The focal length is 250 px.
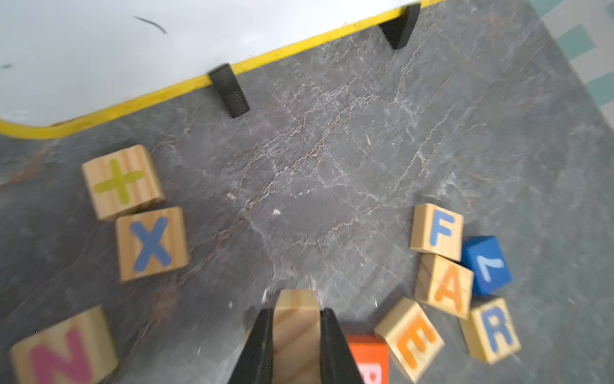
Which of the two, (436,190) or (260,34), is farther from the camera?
(436,190)

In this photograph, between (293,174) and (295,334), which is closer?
(295,334)

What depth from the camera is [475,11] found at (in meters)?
0.25

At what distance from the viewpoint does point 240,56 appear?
136mm

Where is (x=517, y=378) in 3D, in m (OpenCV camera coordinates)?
(0.147, 0.122, 0.188)

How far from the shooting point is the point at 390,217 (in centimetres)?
18.4

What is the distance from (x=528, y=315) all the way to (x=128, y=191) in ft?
0.93

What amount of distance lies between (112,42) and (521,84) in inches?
12.88

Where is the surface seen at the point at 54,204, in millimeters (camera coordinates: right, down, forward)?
(-136, 6, 129)

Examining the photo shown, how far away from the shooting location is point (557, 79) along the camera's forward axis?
0.872 feet

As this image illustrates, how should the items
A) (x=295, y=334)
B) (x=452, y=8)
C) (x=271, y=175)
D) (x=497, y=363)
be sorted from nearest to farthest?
(x=295, y=334) → (x=271, y=175) → (x=497, y=363) → (x=452, y=8)

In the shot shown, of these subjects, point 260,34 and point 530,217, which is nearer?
point 260,34

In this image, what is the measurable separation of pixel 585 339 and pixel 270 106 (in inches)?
11.63

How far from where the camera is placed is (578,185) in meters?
0.24

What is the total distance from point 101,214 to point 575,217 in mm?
359

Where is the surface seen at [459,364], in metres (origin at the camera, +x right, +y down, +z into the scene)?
(0.102, 0.108, 0.178)

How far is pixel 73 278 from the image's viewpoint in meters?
0.13

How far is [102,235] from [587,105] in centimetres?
43.8

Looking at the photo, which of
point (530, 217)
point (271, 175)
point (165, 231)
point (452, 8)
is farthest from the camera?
point (452, 8)

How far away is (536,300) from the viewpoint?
205 millimetres

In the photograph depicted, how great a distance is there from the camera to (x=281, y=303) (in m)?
0.09

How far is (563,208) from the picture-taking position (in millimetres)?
232
